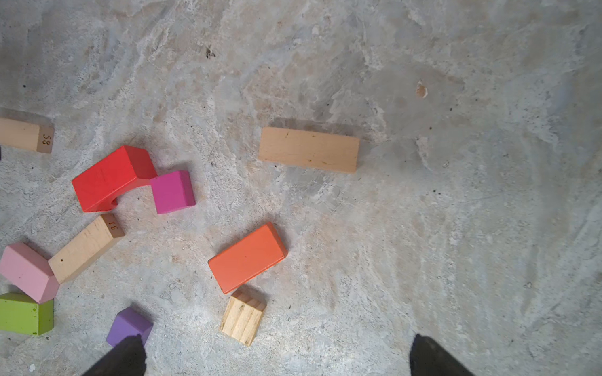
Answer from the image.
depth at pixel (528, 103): 20.7 cm
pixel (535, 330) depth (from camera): 20.3 cm
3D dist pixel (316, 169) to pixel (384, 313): 11.7 cm
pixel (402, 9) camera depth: 21.7 cm
